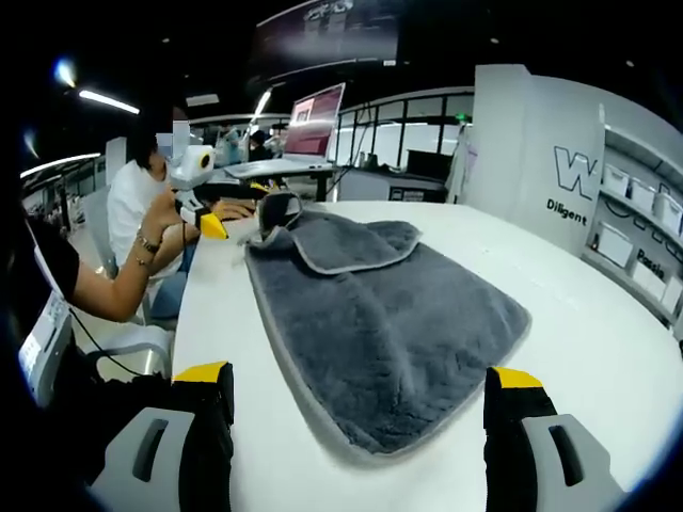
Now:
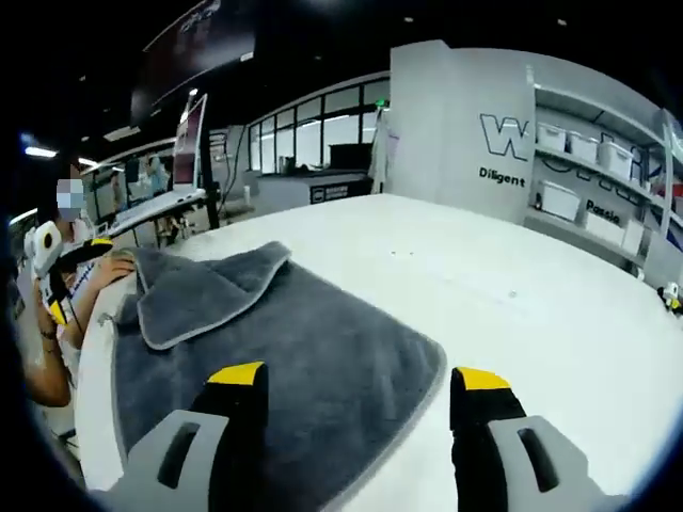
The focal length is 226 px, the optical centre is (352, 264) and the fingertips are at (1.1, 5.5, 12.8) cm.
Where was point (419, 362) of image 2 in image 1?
[518, 314]
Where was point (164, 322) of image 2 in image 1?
[327, 254]
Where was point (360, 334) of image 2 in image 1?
[482, 289]
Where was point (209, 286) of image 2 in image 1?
[364, 238]
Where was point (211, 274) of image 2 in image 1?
[366, 230]
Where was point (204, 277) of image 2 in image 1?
[360, 231]
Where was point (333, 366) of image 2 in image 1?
[470, 303]
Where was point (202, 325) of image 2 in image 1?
[362, 264]
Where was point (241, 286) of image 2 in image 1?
[391, 244]
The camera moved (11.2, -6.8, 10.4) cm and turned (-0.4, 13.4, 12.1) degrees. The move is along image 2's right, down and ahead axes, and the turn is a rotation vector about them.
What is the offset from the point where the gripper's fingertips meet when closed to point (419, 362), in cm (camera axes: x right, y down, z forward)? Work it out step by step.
In image 1: (518, 314)
Lens distortion: too large to triangulate
Depth by eye ~ 18.7 cm
Right of the camera ~ 6.2 cm
Down from the camera ~ 9.0 cm
Offset = (right, down, depth) - fingertips = (6.2, 9.0, 18.7) - (1.1, 5.5, 12.8) = (5.1, 3.5, 5.9) cm
Is that point where the fingertips would close? no
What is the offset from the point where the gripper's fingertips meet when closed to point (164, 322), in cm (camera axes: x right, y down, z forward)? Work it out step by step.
In image 1: (327, 254)
Lens distortion: too large to triangulate
Depth by eye ~ 19.7 cm
Right of the camera ~ -22.8 cm
Down from the camera ~ 7.0 cm
Offset = (right, down, depth) - fingertips = (-22.8, 7.0, 19.7) - (1.1, 5.5, 12.8) = (-23.9, 1.5, 6.9) cm
Is that point where the fingertips would close? no
